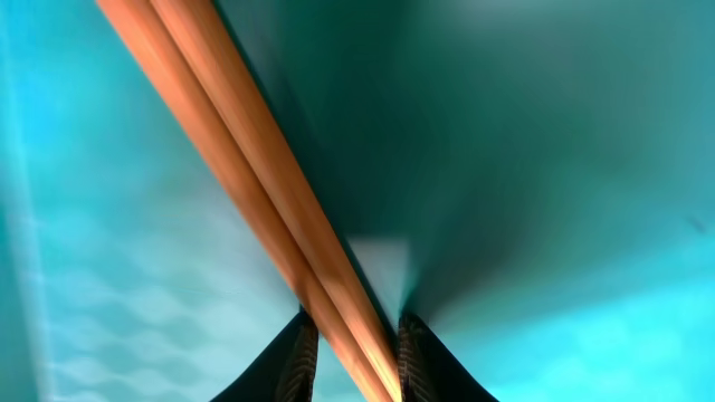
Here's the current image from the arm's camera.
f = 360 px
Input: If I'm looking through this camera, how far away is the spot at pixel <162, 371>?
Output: 10.6 cm
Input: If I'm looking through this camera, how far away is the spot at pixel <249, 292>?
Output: 9.0 cm
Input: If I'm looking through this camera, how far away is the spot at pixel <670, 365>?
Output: 10.4 cm
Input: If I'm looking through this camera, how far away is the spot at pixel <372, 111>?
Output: 6.9 cm
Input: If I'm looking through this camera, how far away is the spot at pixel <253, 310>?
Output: 9.3 cm
